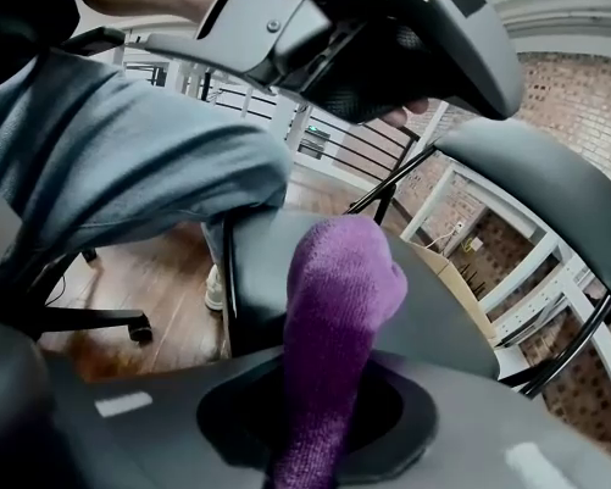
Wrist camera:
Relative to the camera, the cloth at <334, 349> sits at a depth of 6.6 cm.
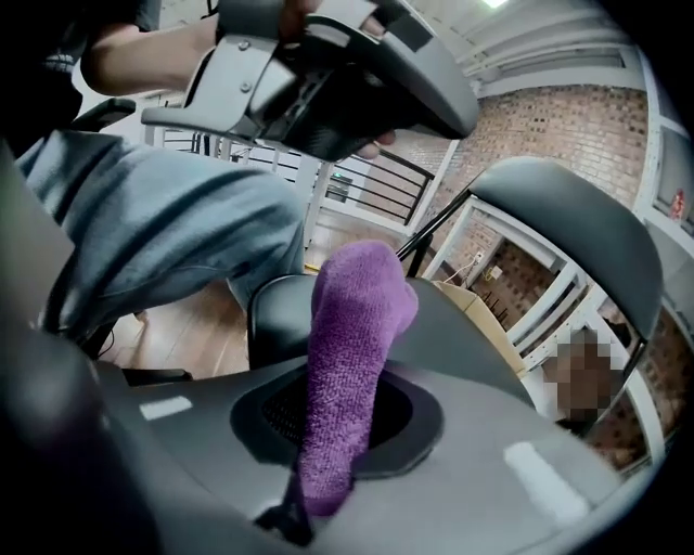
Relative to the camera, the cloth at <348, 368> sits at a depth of 6.1 cm.
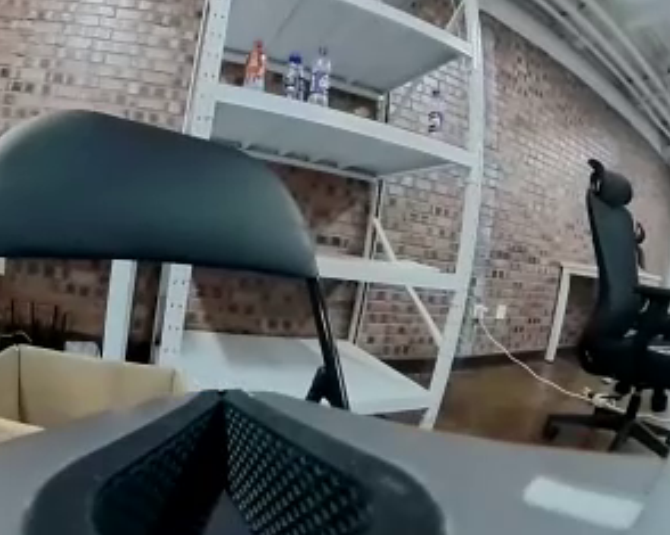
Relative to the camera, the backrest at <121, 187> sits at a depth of 30.4 cm.
